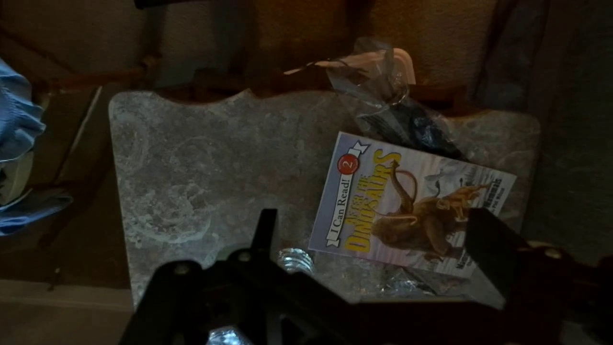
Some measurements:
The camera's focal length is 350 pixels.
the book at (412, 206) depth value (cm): 44.0
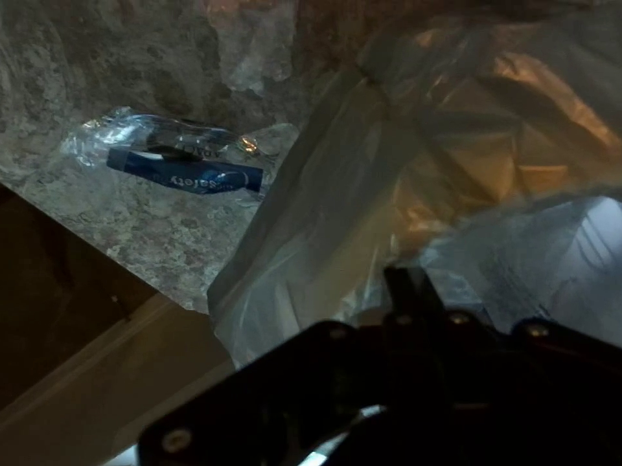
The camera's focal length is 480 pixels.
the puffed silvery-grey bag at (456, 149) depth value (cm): 16.6
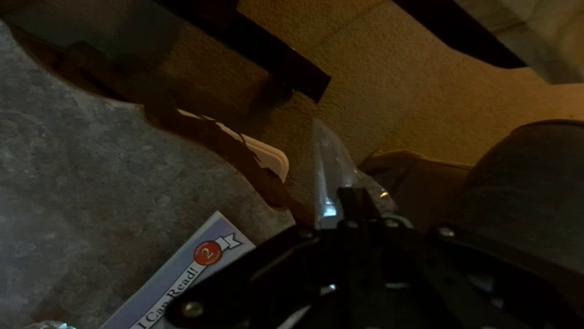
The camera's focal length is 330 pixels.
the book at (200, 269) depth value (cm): 32.4
